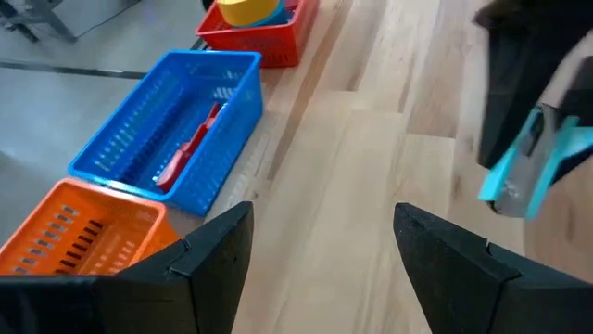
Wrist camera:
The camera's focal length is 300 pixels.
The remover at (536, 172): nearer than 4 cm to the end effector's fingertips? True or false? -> false
